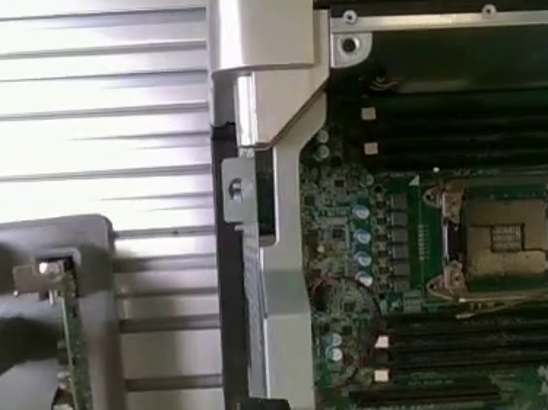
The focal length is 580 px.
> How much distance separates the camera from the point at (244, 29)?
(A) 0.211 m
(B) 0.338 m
A
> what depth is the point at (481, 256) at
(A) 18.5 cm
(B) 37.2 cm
B
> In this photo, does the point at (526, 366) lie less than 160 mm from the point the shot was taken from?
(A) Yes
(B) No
B
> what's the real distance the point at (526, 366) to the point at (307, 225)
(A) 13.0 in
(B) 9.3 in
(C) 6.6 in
C
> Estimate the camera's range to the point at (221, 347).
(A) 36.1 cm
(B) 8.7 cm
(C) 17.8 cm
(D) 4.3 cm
A
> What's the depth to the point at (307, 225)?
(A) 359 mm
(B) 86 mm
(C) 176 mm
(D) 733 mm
A
